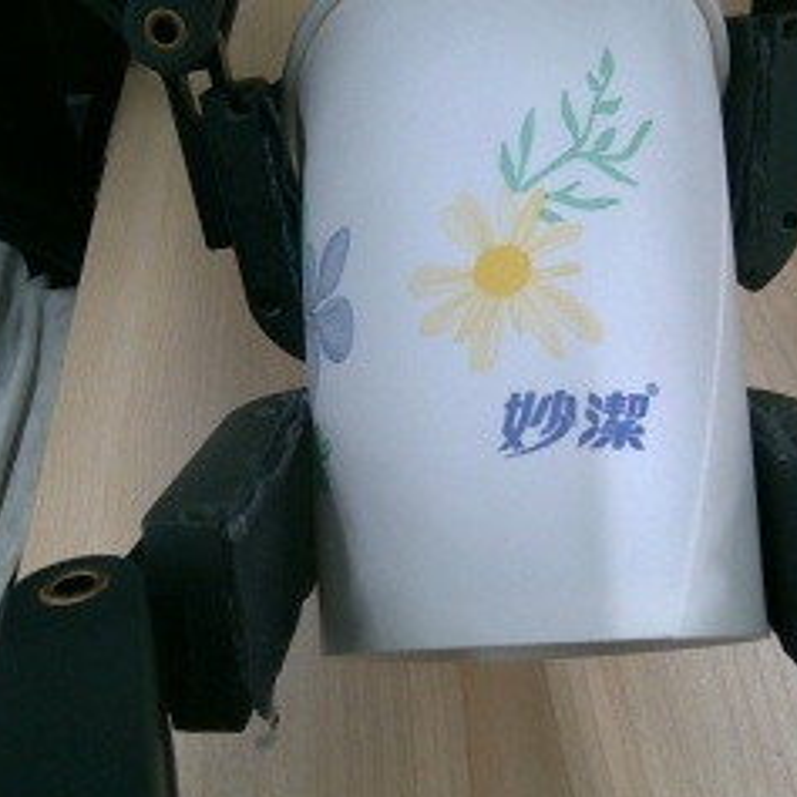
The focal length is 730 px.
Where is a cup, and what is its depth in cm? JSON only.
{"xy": [526, 337], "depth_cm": 7.0}
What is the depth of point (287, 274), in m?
0.105
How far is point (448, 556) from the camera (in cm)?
7.0
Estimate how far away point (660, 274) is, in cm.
7.2
